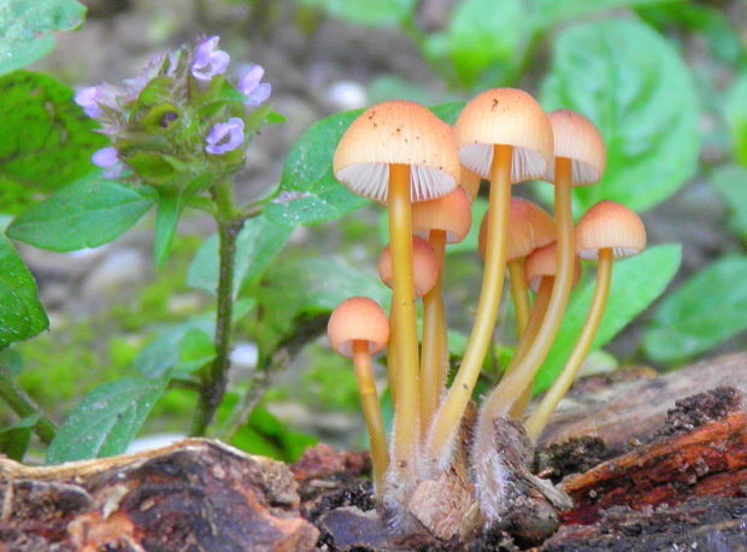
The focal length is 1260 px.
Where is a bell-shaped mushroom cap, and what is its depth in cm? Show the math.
Pixel: (398, 147)
Endpoints: (335, 151), (457, 154)
Span in the image = √((457 − 335)² + (154 − 151)²) = 122 px
Real span ≈ 1.6 cm
Depth = focal length × real span ÷ span in the image = 1260 × 1.6 ÷ 122 = 16.5 cm
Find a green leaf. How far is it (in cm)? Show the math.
Pixel: (629, 109)
Endpoints: (595, 22), (665, 198)
Span in the image = √((665 − 595)² + (198 − 22)²) = 189 px
Real span ≈ 4.2 cm
Depth = focal length × real span ÷ span in the image = 1260 × 4.2 ÷ 189 = 28.0 cm
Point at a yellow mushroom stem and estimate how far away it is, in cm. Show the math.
Pixel: (483, 309)
Endpoints: (442, 465), (512, 147)
Span in the image = √((512 − 442)² + (465 − 147)²) = 326 px
Real span ≈ 4.7 cm
Depth = focal length × real span ÷ span in the image = 1260 × 4.7 ÷ 326 = 18.2 cm
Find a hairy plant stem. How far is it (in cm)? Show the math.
Pixel: (222, 312)
Endpoints: (200, 435), (229, 182)
Span in the image = √((229 − 200)² + (435 − 182)²) = 255 px
Real span ≈ 4.3 cm
Depth = focal length × real span ÷ span in the image = 1260 × 4.3 ÷ 255 = 21.2 cm
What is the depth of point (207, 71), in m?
0.181
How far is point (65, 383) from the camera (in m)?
0.292
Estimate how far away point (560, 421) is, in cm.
20.7
